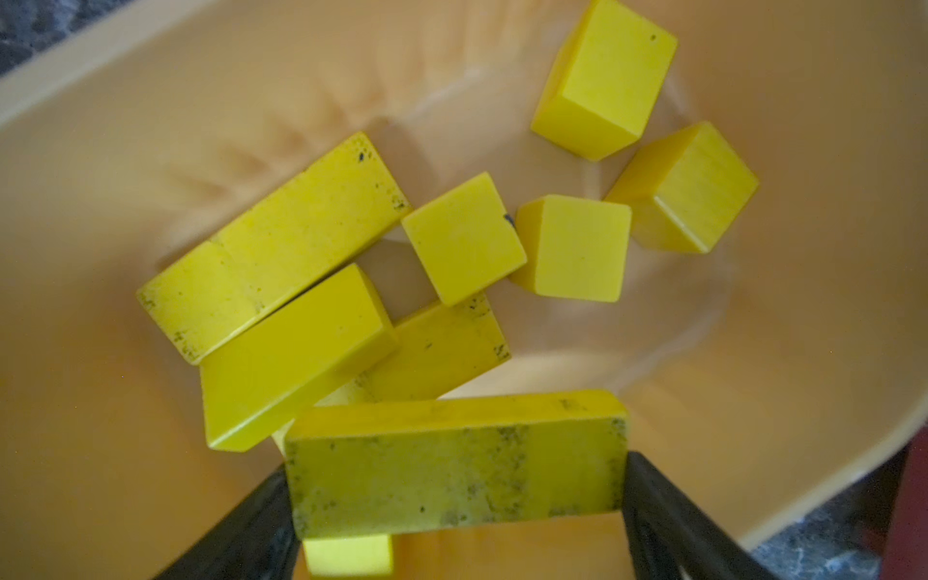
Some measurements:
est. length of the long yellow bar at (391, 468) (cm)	8
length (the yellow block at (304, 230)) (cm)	9
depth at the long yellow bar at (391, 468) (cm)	8
